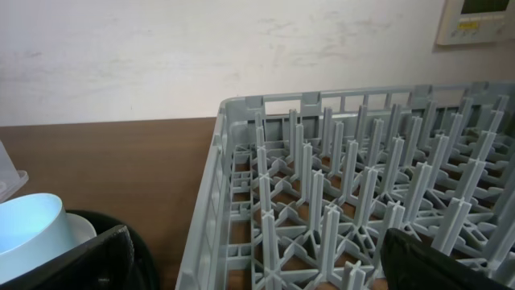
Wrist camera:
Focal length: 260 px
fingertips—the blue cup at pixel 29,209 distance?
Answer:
261 millimetres away.
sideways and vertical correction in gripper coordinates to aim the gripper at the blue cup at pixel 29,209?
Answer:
Move 214 millimetres to the left and 86 millimetres down.
